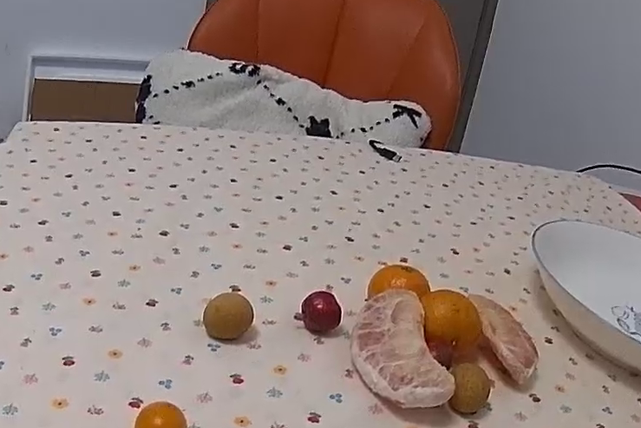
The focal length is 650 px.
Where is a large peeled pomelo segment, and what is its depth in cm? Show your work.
Location: (390, 353)
Edges: (357, 371), (425, 342)
Size in the image = √((425 - 357)² + (371 - 342)²) = 74 px
True size ≈ 4.0 cm
Depth = focal length × true size / size in the image = 650 × 4.0 / 74 = 35.1 cm
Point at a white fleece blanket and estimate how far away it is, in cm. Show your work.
Location: (187, 87)
Edges: (141, 84), (424, 110)
Size in the image = √((424 - 141)² + (110 - 84)²) = 284 px
True size ≈ 46.7 cm
Depth = focal length × true size / size in the image = 650 × 46.7 / 284 = 106.9 cm
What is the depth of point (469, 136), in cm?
199.4
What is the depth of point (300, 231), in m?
0.495
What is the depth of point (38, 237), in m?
0.428
